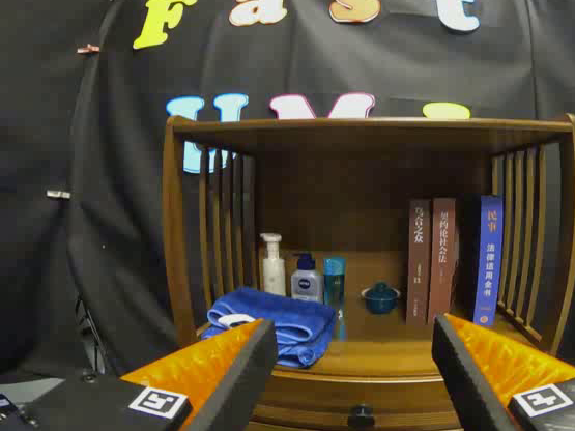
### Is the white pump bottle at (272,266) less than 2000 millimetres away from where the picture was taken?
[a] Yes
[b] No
[a] Yes

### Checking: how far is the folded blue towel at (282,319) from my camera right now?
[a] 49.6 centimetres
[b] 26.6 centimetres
[a] 49.6 centimetres

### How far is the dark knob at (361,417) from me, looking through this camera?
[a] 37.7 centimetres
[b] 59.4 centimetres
[a] 37.7 centimetres

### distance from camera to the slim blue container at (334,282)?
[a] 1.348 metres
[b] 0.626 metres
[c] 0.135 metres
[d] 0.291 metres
[b] 0.626 metres

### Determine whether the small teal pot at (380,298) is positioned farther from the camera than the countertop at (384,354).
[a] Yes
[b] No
[a] Yes

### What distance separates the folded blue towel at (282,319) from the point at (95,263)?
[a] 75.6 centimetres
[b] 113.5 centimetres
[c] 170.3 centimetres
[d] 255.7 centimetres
[b] 113.5 centimetres

